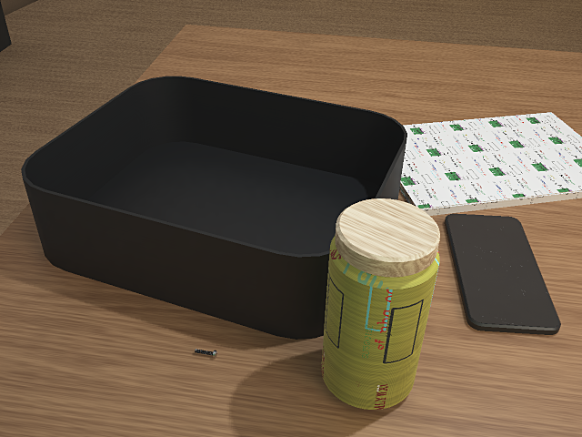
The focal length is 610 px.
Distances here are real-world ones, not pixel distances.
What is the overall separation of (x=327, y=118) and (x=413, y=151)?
0.12 meters

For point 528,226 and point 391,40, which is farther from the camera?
point 391,40

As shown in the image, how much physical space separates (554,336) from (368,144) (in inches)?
10.13

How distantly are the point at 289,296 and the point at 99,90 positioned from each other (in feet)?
7.31

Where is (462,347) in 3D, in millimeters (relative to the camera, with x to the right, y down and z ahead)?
(132, 99, 468)

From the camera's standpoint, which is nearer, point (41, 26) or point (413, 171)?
point (413, 171)

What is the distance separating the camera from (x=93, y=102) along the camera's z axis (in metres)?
2.37

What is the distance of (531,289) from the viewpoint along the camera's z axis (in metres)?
0.51

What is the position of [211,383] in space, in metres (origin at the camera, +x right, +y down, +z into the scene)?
(-0.057, 0.118, 0.436)

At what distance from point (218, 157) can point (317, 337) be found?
28.3 centimetres

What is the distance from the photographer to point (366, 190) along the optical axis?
24.98 inches

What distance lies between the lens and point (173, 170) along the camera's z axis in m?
0.66

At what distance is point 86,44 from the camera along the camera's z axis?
2.86 meters

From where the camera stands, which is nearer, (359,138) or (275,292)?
(275,292)

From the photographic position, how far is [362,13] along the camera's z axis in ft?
10.84

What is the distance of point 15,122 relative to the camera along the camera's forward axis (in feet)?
7.30

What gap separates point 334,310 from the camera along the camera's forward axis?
0.38m
